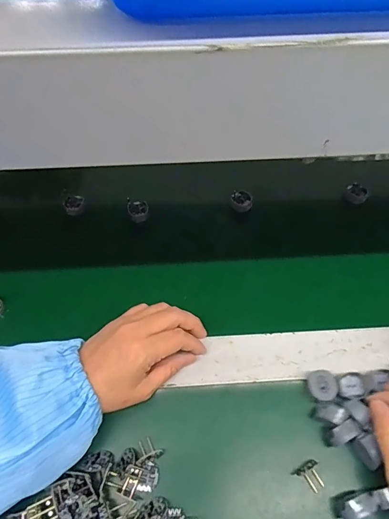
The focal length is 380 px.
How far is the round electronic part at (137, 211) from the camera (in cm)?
48.3
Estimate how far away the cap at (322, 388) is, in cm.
36.9
